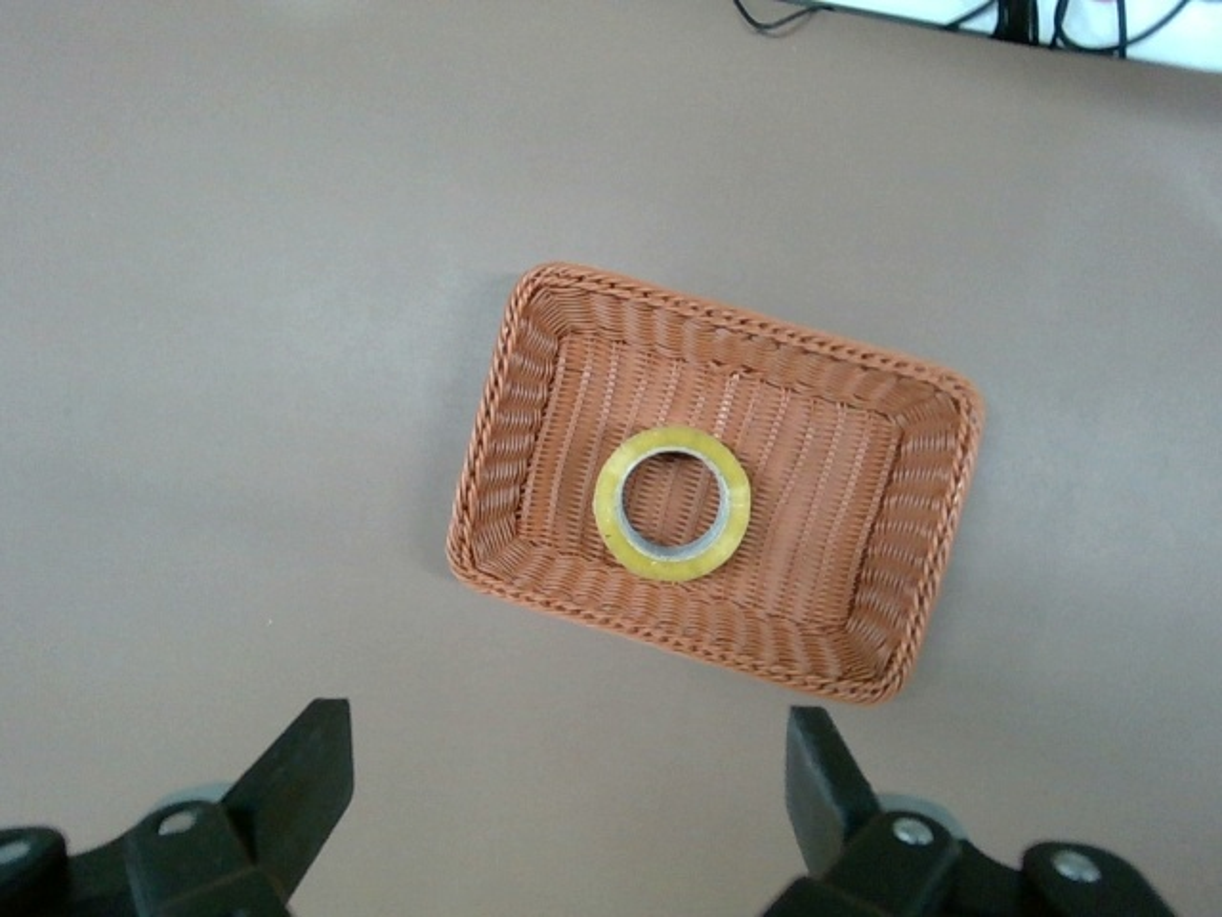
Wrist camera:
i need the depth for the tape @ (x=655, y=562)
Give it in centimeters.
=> 56.9 cm
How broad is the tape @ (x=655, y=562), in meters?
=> 0.117 m
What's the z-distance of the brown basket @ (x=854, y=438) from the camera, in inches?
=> 22.6 in
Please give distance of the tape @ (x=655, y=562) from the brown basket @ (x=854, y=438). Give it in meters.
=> 0.182 m
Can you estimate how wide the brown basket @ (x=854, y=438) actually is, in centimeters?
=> 24.7 cm
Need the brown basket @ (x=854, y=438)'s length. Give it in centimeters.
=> 34.6 cm
